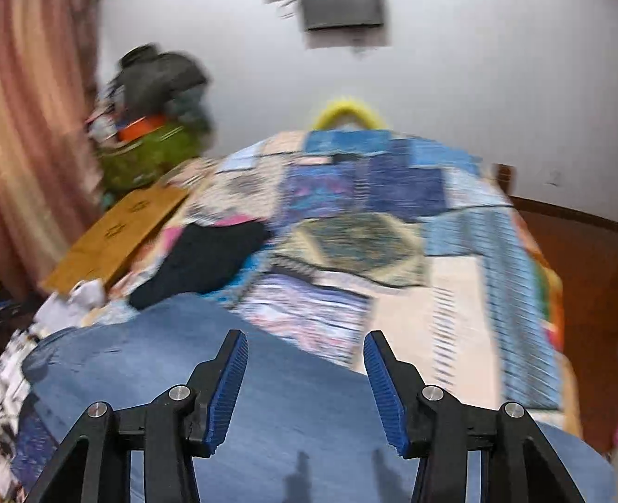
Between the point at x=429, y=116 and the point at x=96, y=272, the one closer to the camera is the point at x=96, y=272.
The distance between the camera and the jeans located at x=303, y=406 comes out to 0.23 m.
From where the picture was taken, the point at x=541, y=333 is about 0.27 m away.
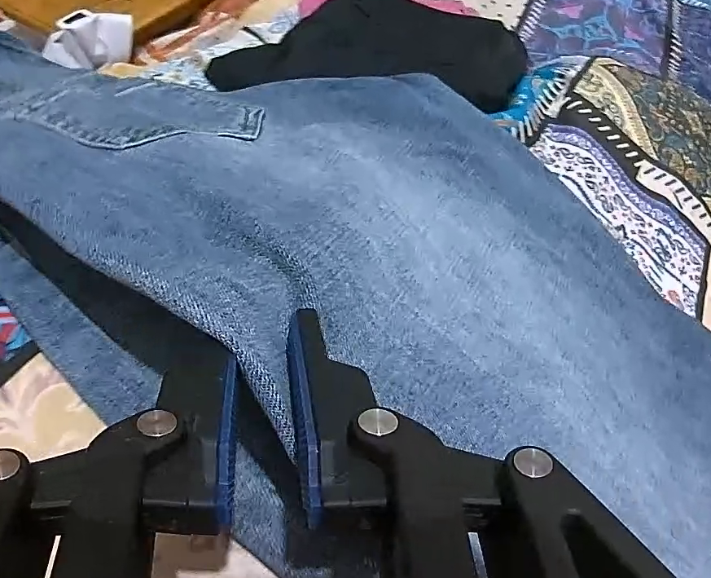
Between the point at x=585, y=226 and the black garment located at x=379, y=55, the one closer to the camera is the point at x=585, y=226.
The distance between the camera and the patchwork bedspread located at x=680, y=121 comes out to 0.37 m.
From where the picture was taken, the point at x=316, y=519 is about 0.07 m away.
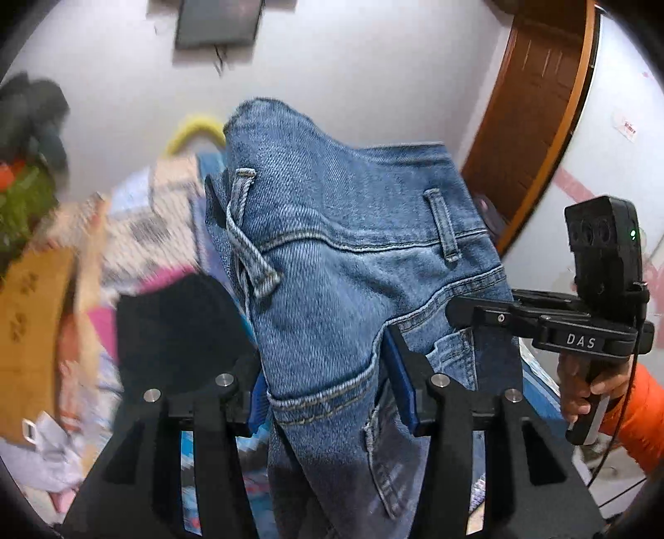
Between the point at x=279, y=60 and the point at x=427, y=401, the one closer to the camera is the point at x=427, y=401.
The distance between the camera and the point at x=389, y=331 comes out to 0.11 m.
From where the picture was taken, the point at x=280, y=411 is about 0.08 m away.
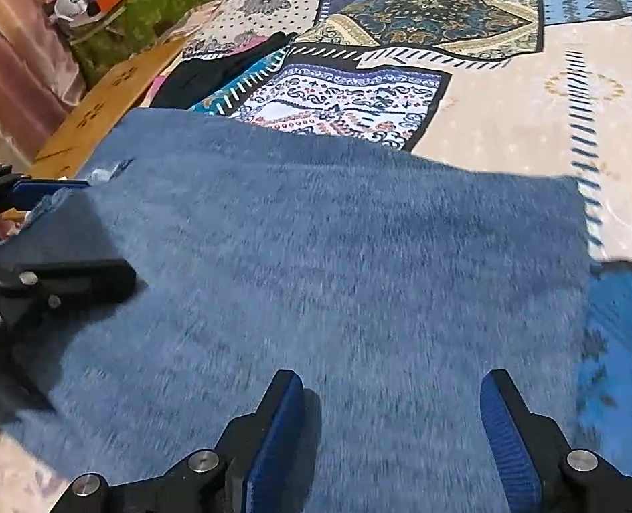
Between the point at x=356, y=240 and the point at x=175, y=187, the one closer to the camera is the point at x=356, y=240.
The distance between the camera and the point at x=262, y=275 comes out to 0.16 m.
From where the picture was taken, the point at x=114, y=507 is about 0.07 m away.
